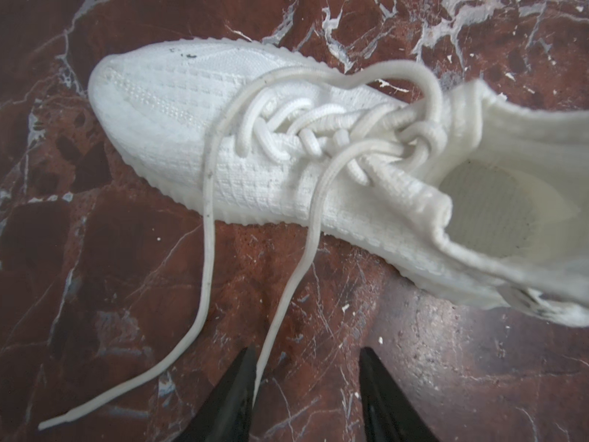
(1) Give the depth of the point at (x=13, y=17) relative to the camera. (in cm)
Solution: Roughly 17.2 cm.
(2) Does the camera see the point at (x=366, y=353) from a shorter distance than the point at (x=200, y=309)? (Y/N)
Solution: Y
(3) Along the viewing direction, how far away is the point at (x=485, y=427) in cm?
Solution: Around 13.0 cm.
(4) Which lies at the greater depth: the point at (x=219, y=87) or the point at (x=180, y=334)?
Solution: The point at (x=180, y=334) is the more distant one.
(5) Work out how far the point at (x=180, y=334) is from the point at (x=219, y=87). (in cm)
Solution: About 12.9 cm.
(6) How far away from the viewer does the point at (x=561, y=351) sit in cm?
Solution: 13.0 cm from the camera.
